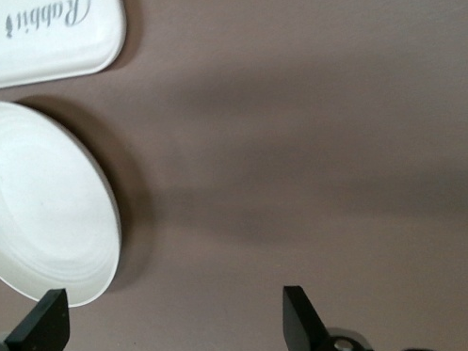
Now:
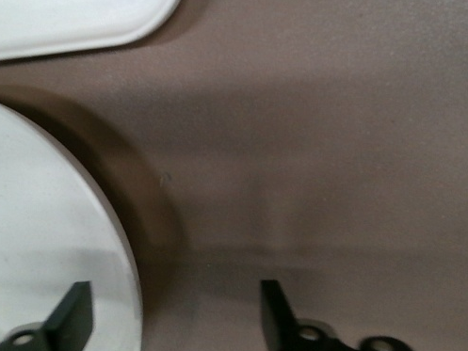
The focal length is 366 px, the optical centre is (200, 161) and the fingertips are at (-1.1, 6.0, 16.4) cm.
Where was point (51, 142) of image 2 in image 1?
[63, 130]
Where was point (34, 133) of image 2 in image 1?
[52, 125]
